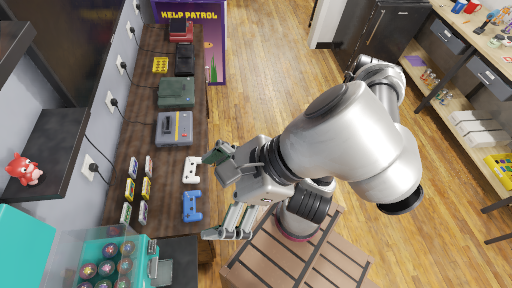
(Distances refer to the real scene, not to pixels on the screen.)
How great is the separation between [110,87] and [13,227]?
90.9 centimetres

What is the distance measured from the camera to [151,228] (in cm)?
106.9

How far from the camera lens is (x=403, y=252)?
179.5 centimetres

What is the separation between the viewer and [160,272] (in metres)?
0.95

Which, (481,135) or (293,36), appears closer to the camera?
(481,135)

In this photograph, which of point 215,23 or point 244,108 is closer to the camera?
point 215,23

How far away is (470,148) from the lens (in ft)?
7.11

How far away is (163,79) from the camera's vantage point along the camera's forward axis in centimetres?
154.5

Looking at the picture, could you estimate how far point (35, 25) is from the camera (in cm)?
66.3

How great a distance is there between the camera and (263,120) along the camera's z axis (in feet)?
7.90

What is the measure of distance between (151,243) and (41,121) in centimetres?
51.2

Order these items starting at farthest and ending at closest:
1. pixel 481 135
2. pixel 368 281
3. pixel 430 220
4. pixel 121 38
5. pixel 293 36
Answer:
pixel 293 36, pixel 481 135, pixel 430 220, pixel 121 38, pixel 368 281

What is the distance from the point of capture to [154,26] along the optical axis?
1.95 m

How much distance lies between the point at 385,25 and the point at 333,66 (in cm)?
73.0

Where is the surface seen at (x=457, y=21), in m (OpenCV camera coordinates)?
(1.755, -1.067, 2.150)

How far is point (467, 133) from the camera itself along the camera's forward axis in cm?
220.1

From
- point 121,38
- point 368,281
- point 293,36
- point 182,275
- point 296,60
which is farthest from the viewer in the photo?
point 293,36

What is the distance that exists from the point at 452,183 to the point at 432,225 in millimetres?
516

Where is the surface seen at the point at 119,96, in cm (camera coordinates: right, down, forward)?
(-77.5, -27.0, 140.3)

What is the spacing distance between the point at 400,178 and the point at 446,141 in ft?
9.28

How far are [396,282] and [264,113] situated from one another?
1.71 meters

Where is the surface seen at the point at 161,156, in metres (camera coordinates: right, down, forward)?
(-0.489, 0.065, 1.278)

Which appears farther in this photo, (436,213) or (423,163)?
(423,163)
